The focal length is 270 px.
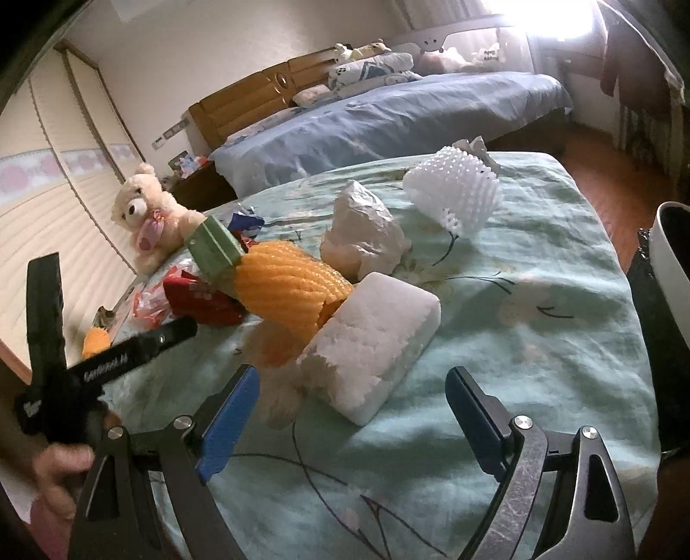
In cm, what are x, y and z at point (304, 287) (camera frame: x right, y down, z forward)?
(-2.7, -0.5, 15.5)

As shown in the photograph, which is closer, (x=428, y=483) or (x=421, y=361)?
(x=428, y=483)

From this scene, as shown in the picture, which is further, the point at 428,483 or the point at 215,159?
the point at 215,159

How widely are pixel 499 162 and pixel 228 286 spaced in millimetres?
325

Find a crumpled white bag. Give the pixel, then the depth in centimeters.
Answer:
(367, 233), 17.5 centimeters

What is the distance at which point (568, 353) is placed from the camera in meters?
0.111

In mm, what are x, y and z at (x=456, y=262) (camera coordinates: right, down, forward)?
(79, -25, 187)

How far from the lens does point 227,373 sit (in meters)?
0.192

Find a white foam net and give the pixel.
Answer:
(457,194)

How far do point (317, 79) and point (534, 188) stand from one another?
2749mm

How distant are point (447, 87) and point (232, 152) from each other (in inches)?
39.65

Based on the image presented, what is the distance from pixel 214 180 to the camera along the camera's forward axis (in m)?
1.837

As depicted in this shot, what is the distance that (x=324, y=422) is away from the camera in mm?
138

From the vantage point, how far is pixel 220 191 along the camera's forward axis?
1906 millimetres

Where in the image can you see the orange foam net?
[289,289]

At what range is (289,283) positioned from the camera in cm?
15.5

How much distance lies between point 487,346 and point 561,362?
0.155 ft

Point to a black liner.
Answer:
(653, 344)

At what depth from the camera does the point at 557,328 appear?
0.404ft

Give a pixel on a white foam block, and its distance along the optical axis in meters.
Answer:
[375,345], 0.129 meters

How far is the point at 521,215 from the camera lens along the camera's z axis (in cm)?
19.1

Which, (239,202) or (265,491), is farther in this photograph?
(239,202)
